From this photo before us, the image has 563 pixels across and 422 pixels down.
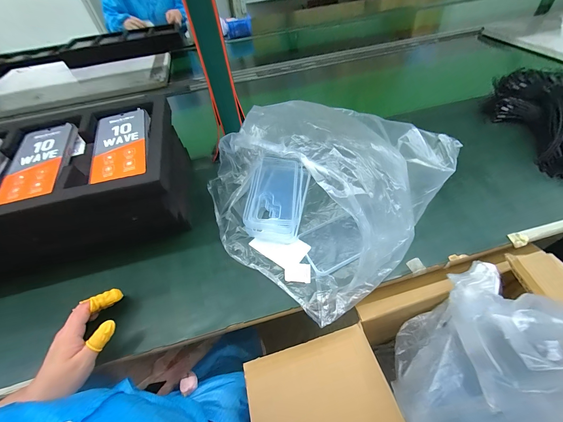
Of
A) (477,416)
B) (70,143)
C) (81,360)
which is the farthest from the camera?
(70,143)

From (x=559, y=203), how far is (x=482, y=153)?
155 millimetres

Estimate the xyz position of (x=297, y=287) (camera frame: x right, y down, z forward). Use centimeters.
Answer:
(2.3, 11.3, 36.1)

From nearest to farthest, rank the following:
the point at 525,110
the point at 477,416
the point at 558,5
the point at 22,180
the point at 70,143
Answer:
1. the point at 477,416
2. the point at 22,180
3. the point at 70,143
4. the point at 525,110
5. the point at 558,5

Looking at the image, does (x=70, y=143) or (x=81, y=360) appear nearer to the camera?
(x=81, y=360)

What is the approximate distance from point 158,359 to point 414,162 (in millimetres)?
641

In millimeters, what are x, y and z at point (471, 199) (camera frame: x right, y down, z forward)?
(338, -20, 432)

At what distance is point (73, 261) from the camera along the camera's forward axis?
0.39 metres

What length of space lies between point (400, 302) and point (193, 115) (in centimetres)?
90.4

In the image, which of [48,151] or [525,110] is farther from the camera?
[525,110]

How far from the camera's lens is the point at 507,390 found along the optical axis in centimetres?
21.8

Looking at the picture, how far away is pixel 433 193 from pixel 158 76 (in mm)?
946

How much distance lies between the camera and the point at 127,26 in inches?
44.78

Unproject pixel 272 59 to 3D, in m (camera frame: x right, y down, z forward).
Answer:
(-0.038, -0.615, 0.985)

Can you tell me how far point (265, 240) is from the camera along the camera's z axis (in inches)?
16.44

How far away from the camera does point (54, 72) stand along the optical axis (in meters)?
1.01

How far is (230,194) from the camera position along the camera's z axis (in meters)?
0.45

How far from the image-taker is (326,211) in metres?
0.45

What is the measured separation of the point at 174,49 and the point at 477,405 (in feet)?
4.49

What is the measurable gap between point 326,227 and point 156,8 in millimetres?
1548

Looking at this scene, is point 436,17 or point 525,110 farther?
point 436,17

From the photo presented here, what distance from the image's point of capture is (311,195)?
18.73 inches

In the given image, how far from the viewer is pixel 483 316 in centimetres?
23.9
